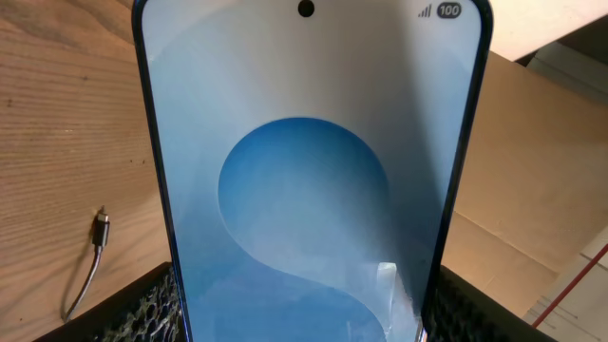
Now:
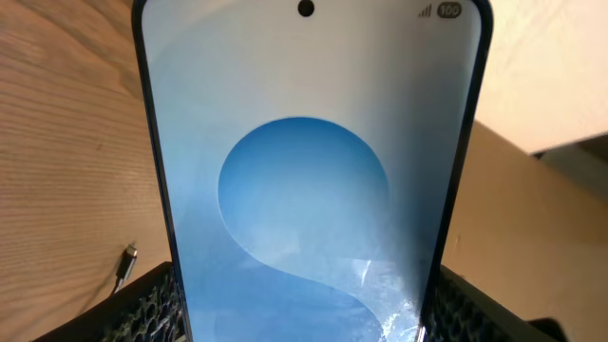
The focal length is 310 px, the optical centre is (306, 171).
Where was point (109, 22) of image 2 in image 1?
out of view
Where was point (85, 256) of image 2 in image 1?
[49, 228]
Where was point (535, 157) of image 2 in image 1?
[520, 64]
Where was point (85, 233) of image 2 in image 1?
[38, 204]
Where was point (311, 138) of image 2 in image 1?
moved
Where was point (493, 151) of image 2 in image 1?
hidden
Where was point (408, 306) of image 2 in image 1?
moved
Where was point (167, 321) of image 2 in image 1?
on the gripper
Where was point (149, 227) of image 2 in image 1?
[117, 190]
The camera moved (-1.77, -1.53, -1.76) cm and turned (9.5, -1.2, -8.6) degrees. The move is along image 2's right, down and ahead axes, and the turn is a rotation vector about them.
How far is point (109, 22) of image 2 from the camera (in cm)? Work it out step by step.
In image 1: out of view, so can't triangulate
Depth by eye ≈ 13.8 cm
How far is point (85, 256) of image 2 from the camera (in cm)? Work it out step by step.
In image 1: (49, 228)
Lens distortion: small
Corrected for the turn = (49, 228) rotated by (-9.5, 1.2, 8.6) degrees = (42, 241)
Parallax in x = 42 - 85 = -43 px
Pixels from centre = 42 - 306 = -264 px
Depth = (focal length × move right - pixels from centre × move ahead) / parallax = (310 × (-1.77) - (-264) × (-1.76)) / (-43) = (-548.7 - 464.64) / (-43) = -1013.34 / (-43) = 23.6 cm
